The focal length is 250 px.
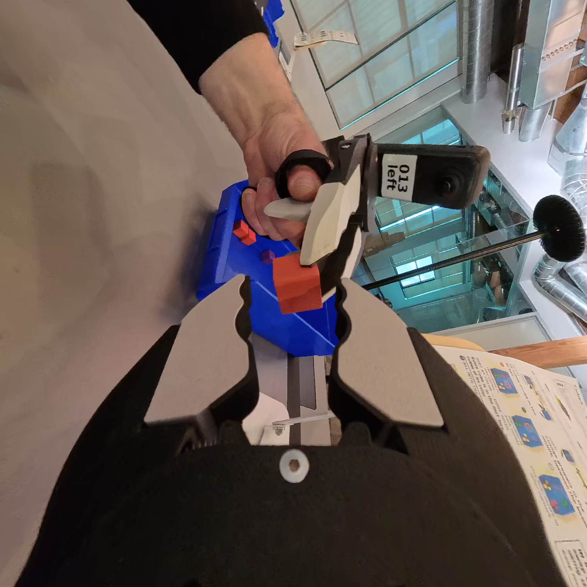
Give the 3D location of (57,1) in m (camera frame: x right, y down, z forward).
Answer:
(-0.264, -0.327, 0.276)

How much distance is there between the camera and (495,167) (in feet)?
10.23

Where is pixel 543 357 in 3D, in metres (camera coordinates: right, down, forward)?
(2.049, 0.523, 2.022)

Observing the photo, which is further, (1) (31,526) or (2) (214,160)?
(2) (214,160)

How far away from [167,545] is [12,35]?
409 mm

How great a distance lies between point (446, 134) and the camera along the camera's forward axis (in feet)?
15.12

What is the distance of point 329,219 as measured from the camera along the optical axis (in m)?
0.14

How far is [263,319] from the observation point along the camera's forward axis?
0.36 metres

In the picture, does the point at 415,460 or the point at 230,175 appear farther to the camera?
the point at 230,175

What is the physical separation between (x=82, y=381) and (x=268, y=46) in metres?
0.32

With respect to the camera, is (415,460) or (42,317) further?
(42,317)

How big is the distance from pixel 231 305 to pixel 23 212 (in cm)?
22.0

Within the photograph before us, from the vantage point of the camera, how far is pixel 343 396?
0.233 ft

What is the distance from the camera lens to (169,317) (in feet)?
0.92

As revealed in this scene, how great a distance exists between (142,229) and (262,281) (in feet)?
0.77

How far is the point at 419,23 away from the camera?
145.02 inches

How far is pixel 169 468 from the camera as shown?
1.95 inches

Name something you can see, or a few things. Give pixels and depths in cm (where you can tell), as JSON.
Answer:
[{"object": "printed instruction sheet", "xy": [524, 460]}, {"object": "purple cube", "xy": [268, 256]}, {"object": "matching label", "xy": [398, 178], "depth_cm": 21.9}, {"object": "blue bin", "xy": [279, 324], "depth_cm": 36.9}]
